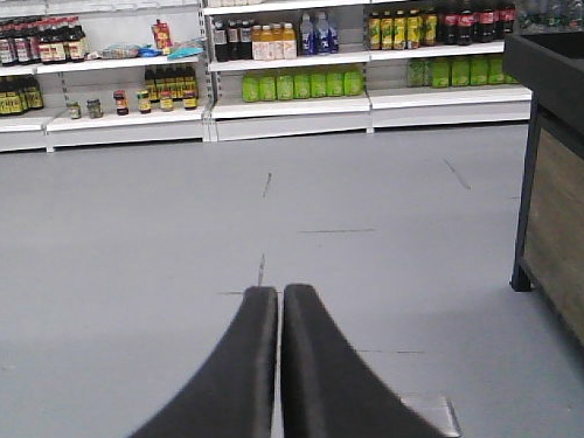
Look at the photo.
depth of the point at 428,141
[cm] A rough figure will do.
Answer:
302 cm.
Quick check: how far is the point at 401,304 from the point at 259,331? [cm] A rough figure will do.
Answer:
169 cm.
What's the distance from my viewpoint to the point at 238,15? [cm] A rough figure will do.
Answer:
327 cm.
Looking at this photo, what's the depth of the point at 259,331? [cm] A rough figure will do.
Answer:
10 cm.
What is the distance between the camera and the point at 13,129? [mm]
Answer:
3218 mm.
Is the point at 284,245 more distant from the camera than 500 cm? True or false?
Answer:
False.
